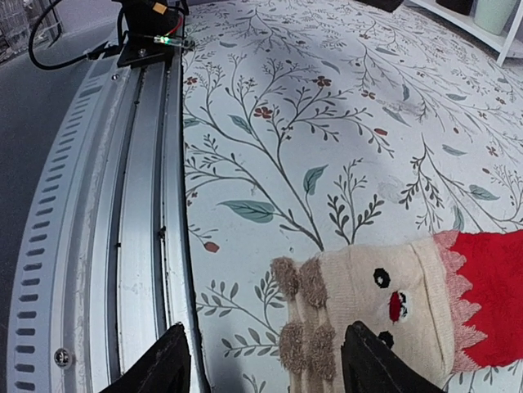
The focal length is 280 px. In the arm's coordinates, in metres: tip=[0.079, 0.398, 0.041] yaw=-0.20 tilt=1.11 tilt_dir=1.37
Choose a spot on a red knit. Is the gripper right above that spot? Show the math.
Red knit: pixel (493, 268)
Where the gripper would land: (267, 347)
Error right in the image: about 0.132 m
Error up in the image: about 0.022 m
Image right, in the arm's axes = (cos(yaw), sin(yaw)) = (cos(-0.20), sin(-0.20)) = (0.980, -0.199)
Image up, in the arm's axes = (-sin(yaw), cos(yaw)) = (0.199, 0.980)
Move = error right * image right + error up * image up = 0.132 * (0.980, -0.199) + 0.022 * (0.199, 0.980) = (0.134, -0.005) m
New position = tip + move = (0.079, 0.398) + (0.134, -0.005) = (0.213, 0.393) m
Length of the move = sqrt(0.134^2 + (-0.005)^2) = 0.134 m
Lined up (within 0.02 m)? 0.134 >= 0.02, so no
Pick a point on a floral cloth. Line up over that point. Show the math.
Floral cloth: pixel (346, 123)
Where the gripper would land: (267, 347)
Error right in the image: about 0.066 m
Error up in the image: about 0.157 m
Image right, in the arm's axes = (cos(yaw), sin(yaw)) = (cos(-0.20), sin(-0.20)) = (0.980, -0.199)
Image up, in the arm's axes = (-sin(yaw), cos(yaw)) = (0.199, 0.980)
Move = error right * image right + error up * image up = 0.066 * (0.980, -0.199) + 0.157 * (0.199, 0.980) = (0.096, 0.141) m
New position = tip + move = (0.079, 0.398) + (0.096, 0.141) = (0.175, 0.539) m
Length of the move = sqrt(0.096^2 + 0.141^2) = 0.171 m
Lined up already (within 0.02 m)? 0.171 >= 0.02, so no
